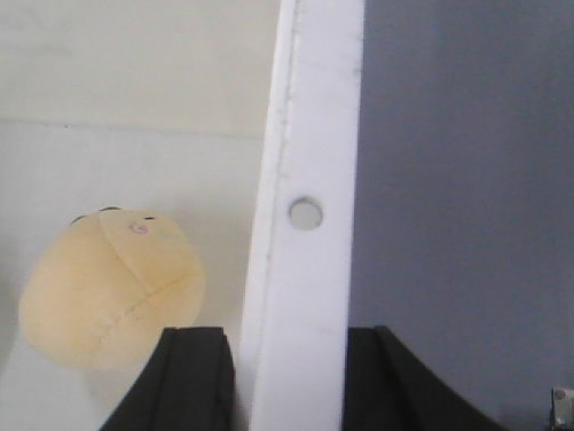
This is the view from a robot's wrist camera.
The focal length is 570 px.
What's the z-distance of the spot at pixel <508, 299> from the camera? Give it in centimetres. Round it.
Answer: About 117 cm.
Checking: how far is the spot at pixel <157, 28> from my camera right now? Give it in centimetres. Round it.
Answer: About 28 cm.
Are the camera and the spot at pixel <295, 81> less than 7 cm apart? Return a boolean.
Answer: False
